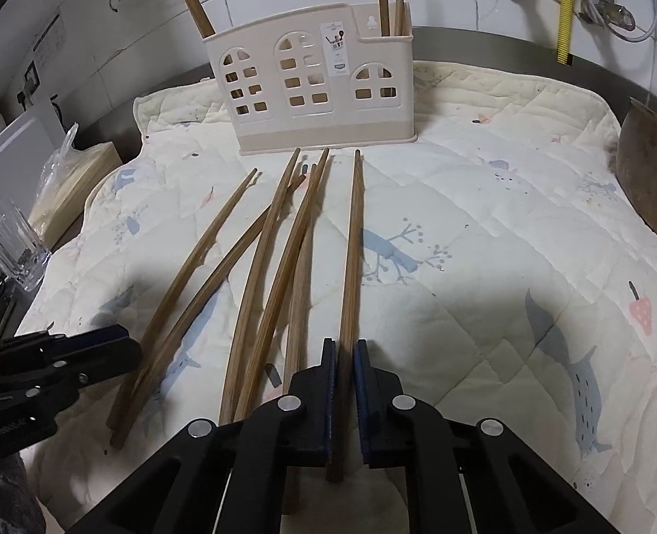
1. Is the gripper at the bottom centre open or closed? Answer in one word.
Closed
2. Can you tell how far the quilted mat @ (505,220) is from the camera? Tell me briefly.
From the viewpoint of this photo, the quilted mat @ (505,220) is 16.3 centimetres away.
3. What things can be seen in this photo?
Wooden chopsticks, a pale plastic holder, a quilted mat with printed patterns, a clear glass, a yellow cable and black gripper parts are in view.
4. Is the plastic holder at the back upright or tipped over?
Standing upright
